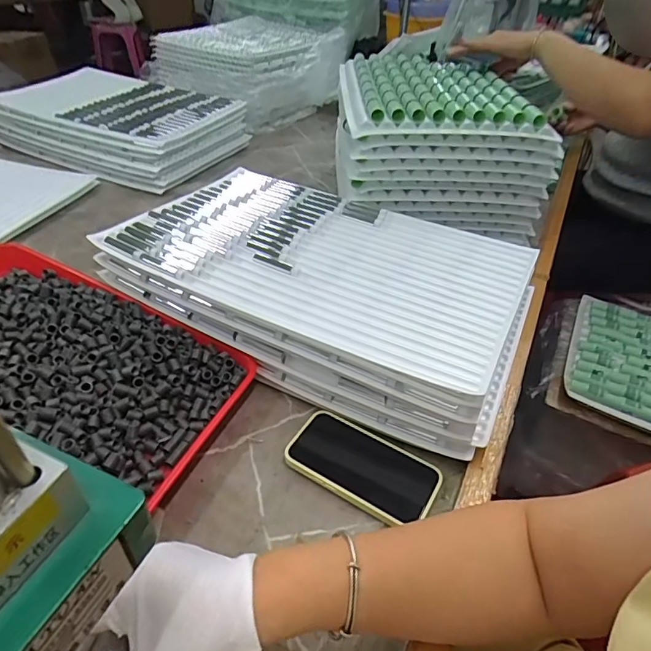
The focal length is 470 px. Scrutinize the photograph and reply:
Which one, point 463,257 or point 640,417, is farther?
point 640,417

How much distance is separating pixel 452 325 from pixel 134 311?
0.373 metres

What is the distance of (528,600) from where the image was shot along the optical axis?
31.3 centimetres

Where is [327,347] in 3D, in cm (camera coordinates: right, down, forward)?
(0.2, 2.3, 48.0)

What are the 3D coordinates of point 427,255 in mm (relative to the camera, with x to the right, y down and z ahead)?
(135, -92, 628)

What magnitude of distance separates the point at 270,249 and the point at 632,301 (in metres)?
0.944

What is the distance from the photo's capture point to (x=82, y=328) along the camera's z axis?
0.538 meters

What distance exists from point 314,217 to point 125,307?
28.2cm

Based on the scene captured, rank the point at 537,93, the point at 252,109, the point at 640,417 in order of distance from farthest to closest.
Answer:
1. the point at 537,93
2. the point at 252,109
3. the point at 640,417

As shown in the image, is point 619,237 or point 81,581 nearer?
point 81,581

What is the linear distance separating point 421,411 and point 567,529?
7.50 inches

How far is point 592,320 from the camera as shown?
38.17 inches

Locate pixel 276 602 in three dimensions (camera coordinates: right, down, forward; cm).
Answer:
(-2.9, 16.7, 28.6)

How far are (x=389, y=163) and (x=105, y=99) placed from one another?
75.4 centimetres

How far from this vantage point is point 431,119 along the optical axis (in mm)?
682

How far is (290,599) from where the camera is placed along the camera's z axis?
11.41 inches

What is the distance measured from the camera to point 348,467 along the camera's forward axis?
1.888 feet

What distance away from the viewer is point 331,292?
1.823ft

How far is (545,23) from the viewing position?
1.819 meters

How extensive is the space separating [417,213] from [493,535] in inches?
21.56

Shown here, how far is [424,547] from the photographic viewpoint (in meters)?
0.321

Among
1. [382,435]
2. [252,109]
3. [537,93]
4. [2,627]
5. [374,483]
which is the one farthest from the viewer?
[537,93]

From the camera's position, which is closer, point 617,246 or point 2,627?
point 2,627
